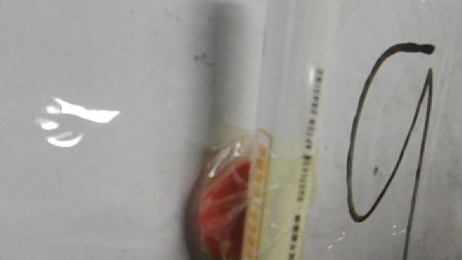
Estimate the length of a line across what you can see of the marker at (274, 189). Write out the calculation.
Actual span ≈ 1.4 cm
Edge pixels: (249, 186), (311, 195)
Span in pixels = √((311 − 249)² + (195 − 186)²) = 63 px
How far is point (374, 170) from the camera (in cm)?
16.2
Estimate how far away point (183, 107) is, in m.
0.108
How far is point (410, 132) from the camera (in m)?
0.170
